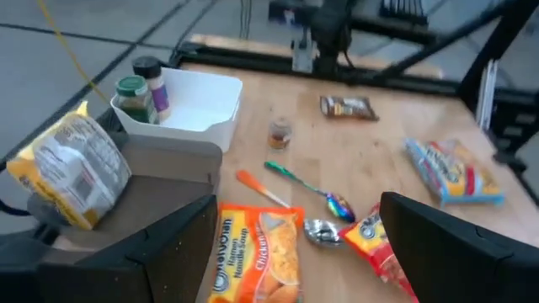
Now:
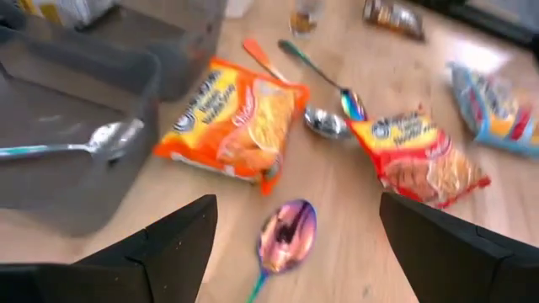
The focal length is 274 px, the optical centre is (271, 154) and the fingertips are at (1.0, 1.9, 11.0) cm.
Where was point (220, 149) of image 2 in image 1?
[254, 297]
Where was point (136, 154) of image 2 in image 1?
out of view
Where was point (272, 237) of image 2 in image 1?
out of view
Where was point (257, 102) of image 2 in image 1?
[268, 238]
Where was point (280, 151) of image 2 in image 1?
[299, 280]
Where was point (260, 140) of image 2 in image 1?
[282, 277]
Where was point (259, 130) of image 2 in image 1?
[278, 266]
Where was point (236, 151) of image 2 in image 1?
[266, 295]
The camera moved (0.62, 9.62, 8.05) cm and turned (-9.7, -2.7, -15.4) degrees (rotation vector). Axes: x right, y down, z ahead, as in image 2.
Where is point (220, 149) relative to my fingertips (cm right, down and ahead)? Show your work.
In image 1: (254, 297)
Lens distortion: small
Without the rotation = (254, 297) rotated by (9.7, 2.7, 15.4) degrees = (239, 235)
Shift in y = 235 − 149 = 86 px
Pixels from centre = 235 − 154 = 81 px
Depth = (focal length × move down − pixels from centre × move ahead) / shift = (274 × 9.62 − 81 × 8.05) / 86 = (2635.88 − 652.05) / 86 = 1983.83 / 86 = 23.1 cm
Right of the camera = (x − centre x) × depth / focal length = (220 − 271) × 23.1 / 274 = -4.3 cm
Down from the camera = (y − centre y) × depth / focal length = (149 − 154) × 23.1 / 274 = -0.4 cm
Offset = (right, down, depth) − fingertips = (-4.3, -0.4, 23.1) − (1.0, 1.9, 11.0) = (-5.3, -2.3, 12.1) cm
Would closing now pinch that exact spot? no
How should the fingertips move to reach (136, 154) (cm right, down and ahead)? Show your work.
In image 1: out of view, so can't triangulate
Estimated depth ≈ 22.2 cm
Right of the camera = (x − centre x) × depth / focal length = (136 − 271) × 22.2 / 274 = -10.9 cm
Down from the camera = (y − centre y) × depth / focal length = (154 − 154) × 22.2 / 274 = 0.0 cm
Offset = (right, down, depth) − fingertips = (-10.9, 0.0, 22.2) − (1.0, 1.9, 11.0) = (-11.9, -1.9, 11.2) cm
Would closing now pinch that exact spot? no
